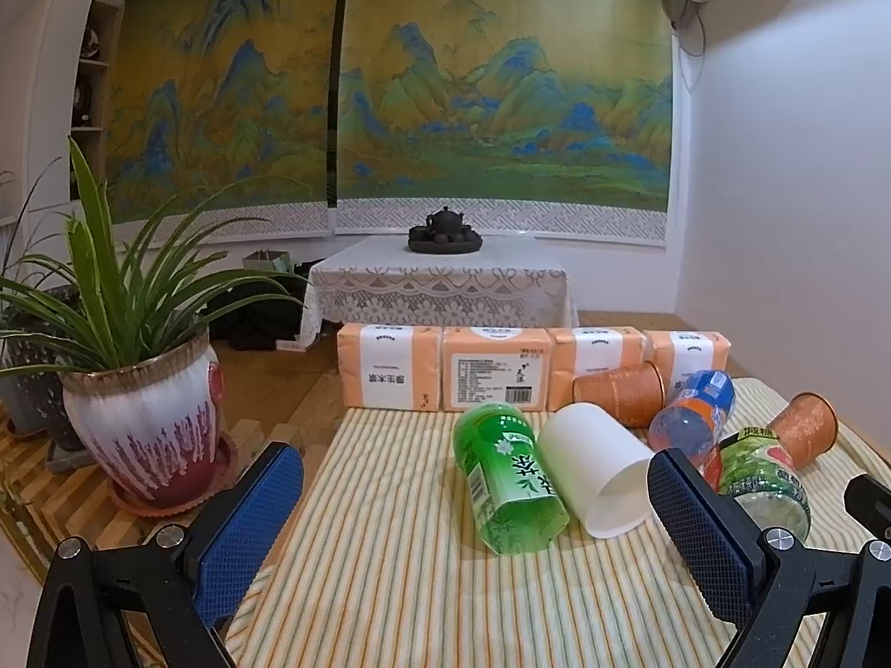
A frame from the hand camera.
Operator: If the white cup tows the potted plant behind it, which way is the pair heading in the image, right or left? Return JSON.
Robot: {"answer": "right"}
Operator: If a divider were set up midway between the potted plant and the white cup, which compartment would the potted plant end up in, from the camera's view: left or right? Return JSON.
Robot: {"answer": "left"}
